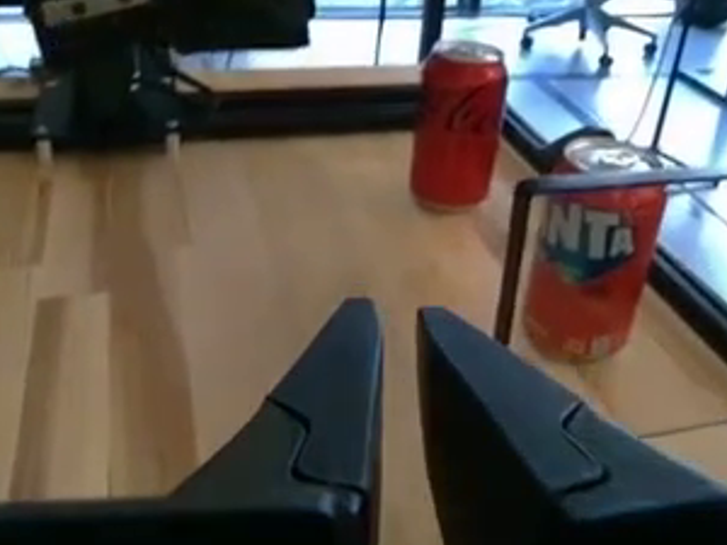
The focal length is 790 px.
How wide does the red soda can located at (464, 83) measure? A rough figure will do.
approximately 6 centimeters
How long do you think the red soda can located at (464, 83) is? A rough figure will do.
approximately 13 centimeters
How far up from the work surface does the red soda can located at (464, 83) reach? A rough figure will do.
approximately 12 centimeters
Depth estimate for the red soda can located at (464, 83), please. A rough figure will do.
approximately 57 centimeters
